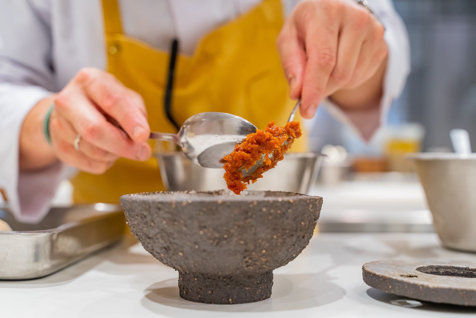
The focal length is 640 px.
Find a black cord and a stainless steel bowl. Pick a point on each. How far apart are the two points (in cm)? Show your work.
Black cord: pixel (170, 83), depth ≈ 71.2 cm
Stainless steel bowl: pixel (213, 179), depth ≈ 60.3 cm
Gap across the image ≈ 11.6 cm
Depth gap = 71.2 − 60.3 = 10.9 cm
Total distance = √(gap across the image² + depth gap²) = √(11.6² + 10.9²) = 15.9 cm
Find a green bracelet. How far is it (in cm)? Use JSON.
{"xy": [47, 124], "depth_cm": 60.9}
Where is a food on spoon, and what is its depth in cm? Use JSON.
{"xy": [256, 152], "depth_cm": 46.3}
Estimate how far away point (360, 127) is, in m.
0.743
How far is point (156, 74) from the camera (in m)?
0.743
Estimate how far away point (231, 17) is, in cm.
74.4
